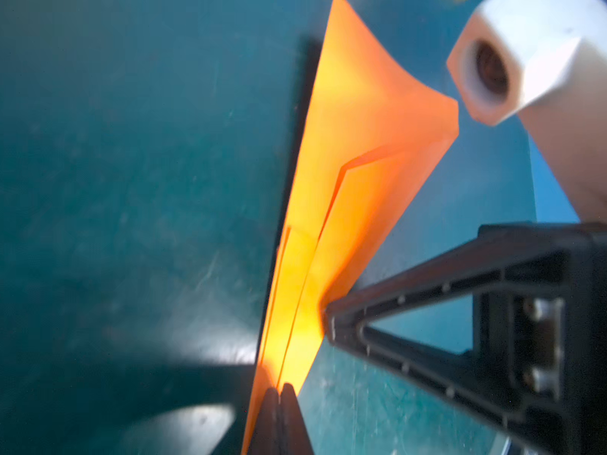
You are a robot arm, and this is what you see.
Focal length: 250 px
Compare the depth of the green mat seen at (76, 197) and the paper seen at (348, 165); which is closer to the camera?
the green mat
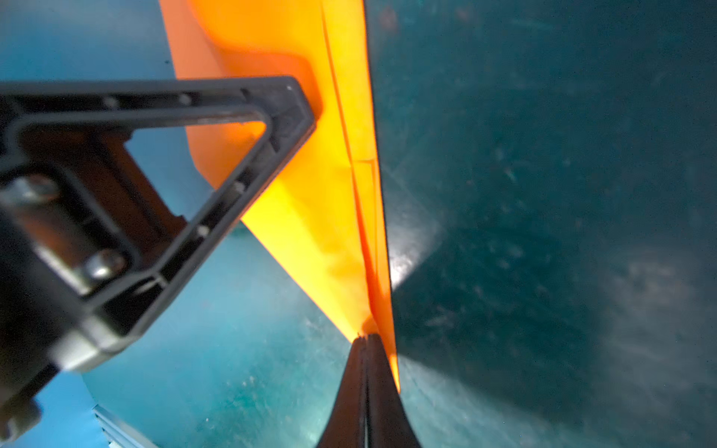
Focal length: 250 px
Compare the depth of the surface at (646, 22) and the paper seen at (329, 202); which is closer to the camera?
the surface at (646, 22)
